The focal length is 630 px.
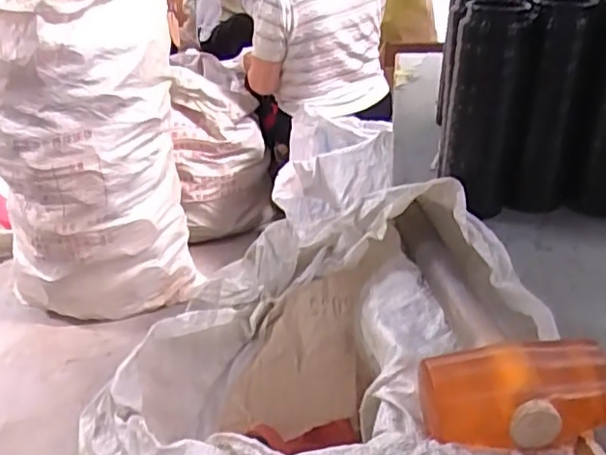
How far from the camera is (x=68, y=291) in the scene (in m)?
1.59

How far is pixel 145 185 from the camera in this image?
1603 millimetres

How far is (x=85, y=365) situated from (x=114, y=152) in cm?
52.5

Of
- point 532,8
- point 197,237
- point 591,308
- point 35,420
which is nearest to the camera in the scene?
point 591,308

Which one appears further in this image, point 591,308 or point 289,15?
point 289,15

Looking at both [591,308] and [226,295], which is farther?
[226,295]

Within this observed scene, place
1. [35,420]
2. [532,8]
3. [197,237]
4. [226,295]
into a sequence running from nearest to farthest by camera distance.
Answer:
[532,8] < [226,295] < [35,420] < [197,237]

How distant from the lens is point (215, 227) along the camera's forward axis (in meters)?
1.97

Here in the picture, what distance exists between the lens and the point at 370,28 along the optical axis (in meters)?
1.65

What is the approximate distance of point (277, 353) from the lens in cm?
84.4

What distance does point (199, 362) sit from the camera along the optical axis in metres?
0.58

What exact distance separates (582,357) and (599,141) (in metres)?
0.30

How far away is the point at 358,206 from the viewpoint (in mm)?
590

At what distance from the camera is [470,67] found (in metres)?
0.57

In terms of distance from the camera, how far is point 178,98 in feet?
5.96

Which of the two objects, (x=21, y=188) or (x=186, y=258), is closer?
(x=21, y=188)

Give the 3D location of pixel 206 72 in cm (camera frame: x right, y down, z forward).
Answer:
(-32.7, -52.4, 211.8)

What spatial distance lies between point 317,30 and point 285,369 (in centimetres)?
101.6

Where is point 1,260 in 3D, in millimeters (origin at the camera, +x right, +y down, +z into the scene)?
(-966, 105, 2005)

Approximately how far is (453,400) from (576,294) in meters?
0.20

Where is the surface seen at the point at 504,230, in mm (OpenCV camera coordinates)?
(194, 3, 614)

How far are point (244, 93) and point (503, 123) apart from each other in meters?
1.59

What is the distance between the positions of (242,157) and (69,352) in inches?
28.97
